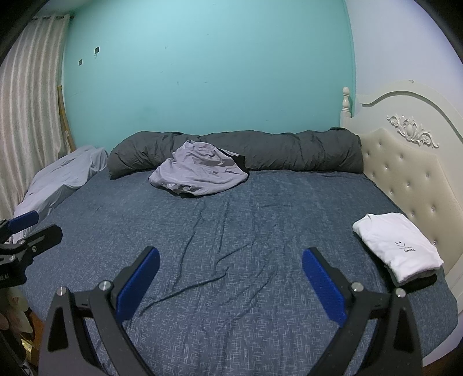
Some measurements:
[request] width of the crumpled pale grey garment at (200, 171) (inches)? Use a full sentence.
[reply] The crumpled pale grey garment at (200, 171) is roughly 18.3 inches across.
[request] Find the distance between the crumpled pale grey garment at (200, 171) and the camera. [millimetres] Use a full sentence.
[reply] In this image, the depth of the crumpled pale grey garment at (200, 171) is roughly 853 millimetres.
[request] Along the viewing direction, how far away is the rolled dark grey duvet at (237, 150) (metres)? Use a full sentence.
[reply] The rolled dark grey duvet at (237, 150) appears at a camera distance of 1.017 metres.
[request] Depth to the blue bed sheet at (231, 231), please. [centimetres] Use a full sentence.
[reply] Seen from the camera, the blue bed sheet at (231, 231) lies at a depth of 59.9 centimetres.
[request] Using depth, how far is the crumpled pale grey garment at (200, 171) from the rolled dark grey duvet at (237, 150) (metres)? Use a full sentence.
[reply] Taking depth into account, the crumpled pale grey garment at (200, 171) and the rolled dark grey duvet at (237, 150) are 0.290 metres apart.
